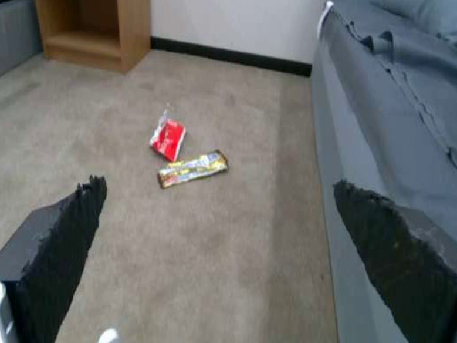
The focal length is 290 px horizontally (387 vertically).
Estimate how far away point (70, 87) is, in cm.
114.9
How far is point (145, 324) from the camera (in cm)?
53.0
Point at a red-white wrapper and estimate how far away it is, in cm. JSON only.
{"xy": [168, 141], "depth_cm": 89.6}
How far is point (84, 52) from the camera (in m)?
1.279
